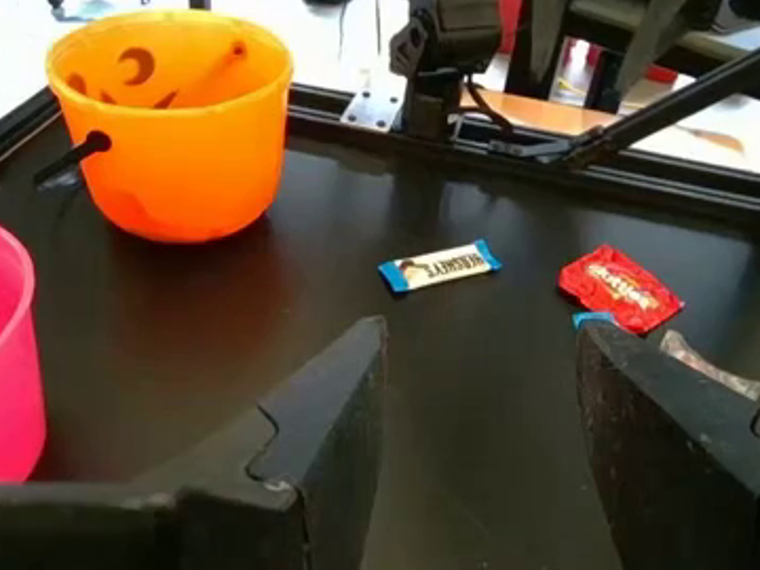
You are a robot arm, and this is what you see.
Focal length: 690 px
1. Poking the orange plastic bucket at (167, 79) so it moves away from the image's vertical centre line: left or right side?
Right.
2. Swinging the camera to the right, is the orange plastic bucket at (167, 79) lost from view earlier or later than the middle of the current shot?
Earlier.
